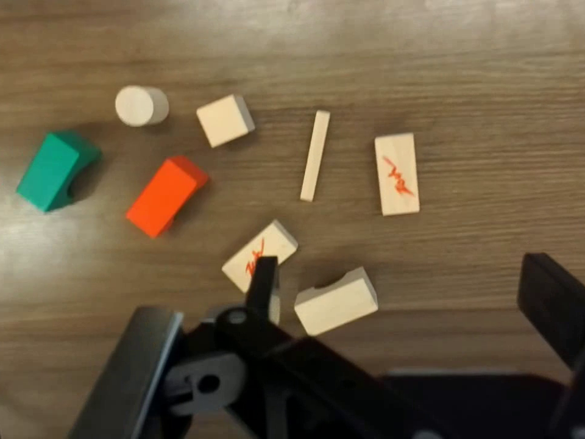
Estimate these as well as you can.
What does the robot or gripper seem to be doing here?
It seems to be positioned over scattered blocks, probably for picking or sorting them, though the exact task isn't clear.
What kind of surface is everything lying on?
It's a brown surface with a wood-grain look.
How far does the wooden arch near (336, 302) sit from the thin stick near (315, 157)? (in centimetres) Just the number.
11
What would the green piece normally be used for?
It looks like a toy building block, normally used for stacking and building play structures.
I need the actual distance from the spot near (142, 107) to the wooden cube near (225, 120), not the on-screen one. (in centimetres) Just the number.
6
